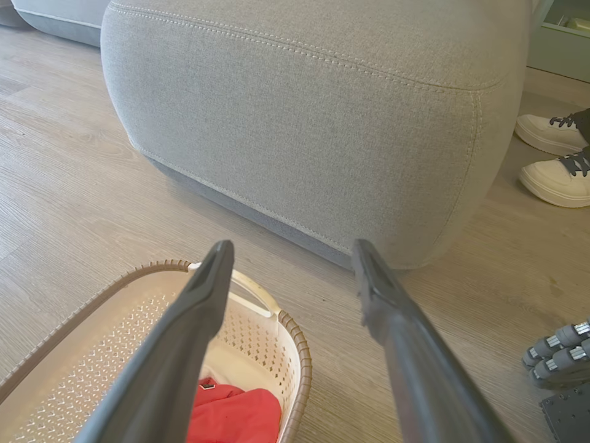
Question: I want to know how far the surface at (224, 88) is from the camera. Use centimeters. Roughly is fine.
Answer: 34 cm

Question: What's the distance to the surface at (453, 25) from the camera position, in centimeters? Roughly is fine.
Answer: 29 cm

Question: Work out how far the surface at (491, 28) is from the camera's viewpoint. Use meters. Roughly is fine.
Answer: 0.31 m

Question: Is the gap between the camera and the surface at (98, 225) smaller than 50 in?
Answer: Yes

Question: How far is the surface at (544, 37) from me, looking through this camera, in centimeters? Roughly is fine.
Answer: 113 cm

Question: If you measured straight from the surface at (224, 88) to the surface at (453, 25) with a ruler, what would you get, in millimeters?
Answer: 254 mm

